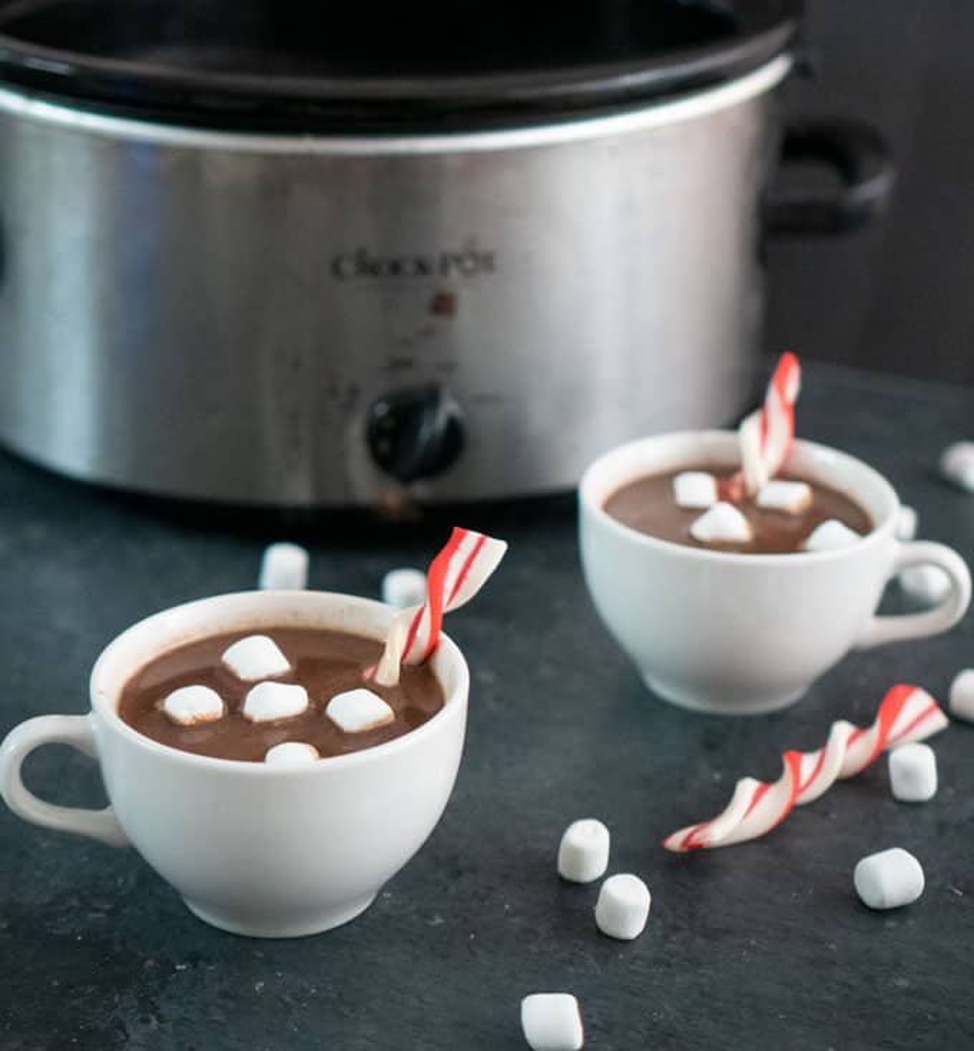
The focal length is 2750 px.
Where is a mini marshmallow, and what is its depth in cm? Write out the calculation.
Position in the image: (888, 879)
Edge pixels: (855, 885), (923, 874)
Span in pixels = sqrt((923 - 855)^2 + (885 - 874)^2) = 69 px
Physical span ≈ 1.6 cm
Distance from the camera = focal length * physical span / span in pixels = 2750 * 1.6 / 69 = 63.8 cm
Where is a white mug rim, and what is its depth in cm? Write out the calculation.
Position in the image: (258, 768)
Edge pixels: (89, 685), (467, 693)
Span in pixels = sqrt((467 - 89)^2 + (693 - 685)^2) = 378 px
Physical span ≈ 8.5 cm
Distance from the camera = focal length * physical span / span in pixels = 2750 * 8.5 / 378 = 61.8 cm
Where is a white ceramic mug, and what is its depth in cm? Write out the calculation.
Position in the image: (748, 594)
Edge pixels: (585, 569), (966, 603)
Span in pixels = sqrt((966 - 585)^2 + (603 - 569)^2) = 383 px
Physical span ≈ 10.0 cm
Distance from the camera = focal length * physical span / span in pixels = 2750 * 10.0 / 383 = 71.8 cm
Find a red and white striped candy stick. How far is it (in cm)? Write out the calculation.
Position in the image: (815, 771)
Edge pixels: (675, 851), (936, 702)
Span in pixels = sqrt((936 - 675)^2 + (851 - 702)^2) = 301 px
Physical span ≈ 7.7 cm
Distance from the camera = focal length * physical span / span in pixels = 2750 * 7.7 / 301 = 70.3 cm
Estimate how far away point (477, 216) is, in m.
0.775
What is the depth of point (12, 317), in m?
0.822
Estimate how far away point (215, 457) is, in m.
0.805
